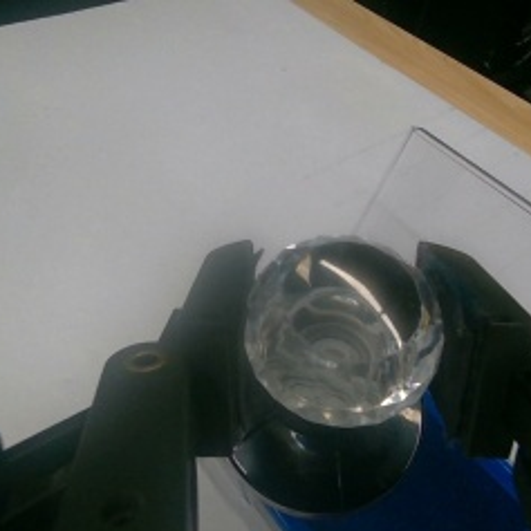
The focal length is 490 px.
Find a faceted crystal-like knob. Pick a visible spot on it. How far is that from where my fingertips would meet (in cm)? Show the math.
Where the fingertips would meet: at (333, 297), depth ≈ 11.2 cm
Faceted crystal-like knob: at (343, 319), depth ≈ 8.5 cm
Forward = object depth − fingertip depth = 8.5 − 11.2 = -2.7 cm
Right of the fingertips ≈ 0.0 cm
Down from the fingertips ≈ 0.2 cm
Straight-line distance = √(forward² + right² + down²) = √((-2.7)² + 0.0² + 0.2²) = 2.7 cm
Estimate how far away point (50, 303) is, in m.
0.230
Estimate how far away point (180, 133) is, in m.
0.322
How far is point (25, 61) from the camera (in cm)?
35.7
